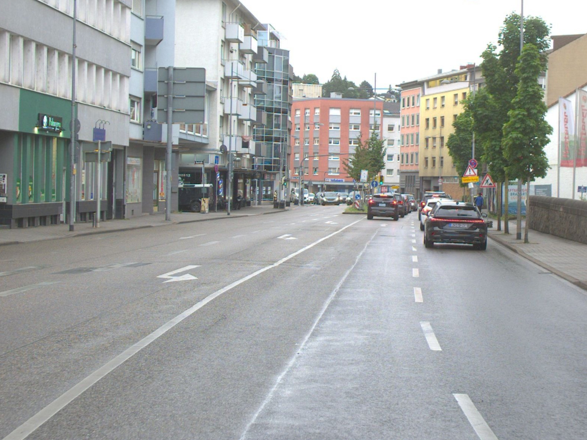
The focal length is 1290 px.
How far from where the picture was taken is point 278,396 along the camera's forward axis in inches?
403

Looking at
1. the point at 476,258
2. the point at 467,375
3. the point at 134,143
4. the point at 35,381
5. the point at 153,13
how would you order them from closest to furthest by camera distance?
the point at 35,381, the point at 467,375, the point at 476,258, the point at 134,143, the point at 153,13

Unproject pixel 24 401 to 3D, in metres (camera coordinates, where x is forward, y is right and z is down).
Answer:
(9.34, -1.95, 1.30)

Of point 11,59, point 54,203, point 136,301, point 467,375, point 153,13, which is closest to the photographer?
point 467,375

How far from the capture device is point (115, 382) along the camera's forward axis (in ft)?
34.6

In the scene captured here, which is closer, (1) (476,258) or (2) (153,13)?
(1) (476,258)

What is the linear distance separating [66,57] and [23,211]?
755 centimetres

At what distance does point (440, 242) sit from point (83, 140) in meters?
15.6

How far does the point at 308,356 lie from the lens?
1278 cm

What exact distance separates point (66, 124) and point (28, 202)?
188 inches

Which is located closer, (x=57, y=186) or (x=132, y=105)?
(x=57, y=186)

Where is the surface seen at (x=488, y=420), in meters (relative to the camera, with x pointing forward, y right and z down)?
(9.55, 1.45, 1.47)

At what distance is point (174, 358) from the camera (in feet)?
39.4

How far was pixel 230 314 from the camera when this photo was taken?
16.4 m

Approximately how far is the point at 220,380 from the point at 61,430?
2.66m

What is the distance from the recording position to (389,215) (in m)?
76.7

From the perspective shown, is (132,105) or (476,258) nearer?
(476,258)

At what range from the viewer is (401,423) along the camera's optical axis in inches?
361

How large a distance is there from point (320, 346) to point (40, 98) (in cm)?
3543

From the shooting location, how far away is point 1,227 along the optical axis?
44298mm

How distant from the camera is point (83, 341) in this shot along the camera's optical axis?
42.7 feet

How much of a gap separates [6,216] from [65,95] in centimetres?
661

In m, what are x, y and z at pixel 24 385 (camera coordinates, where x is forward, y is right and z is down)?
(10.29, -2.14, 1.31)
